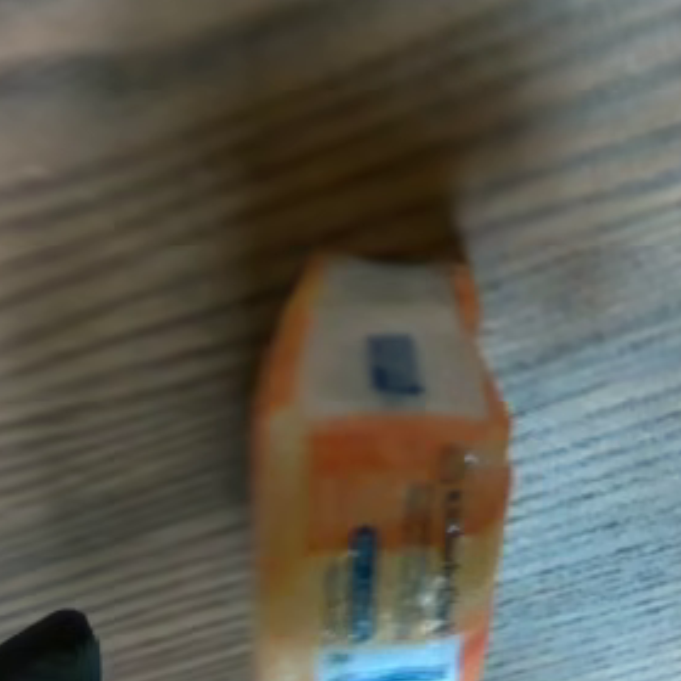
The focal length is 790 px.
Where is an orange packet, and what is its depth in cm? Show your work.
Location: (380, 412)
Edge pixels: (256, 533), (502, 533)
Size in pixels = 502 − 256 = 246 px
Real size ≈ 2.5 cm
Distance from the camera = focal length × real size / size in pixels = 790 × 2.5 / 246 = 8.0 cm
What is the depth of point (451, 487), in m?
0.08
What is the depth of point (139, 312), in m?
0.12
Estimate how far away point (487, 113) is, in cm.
11.1
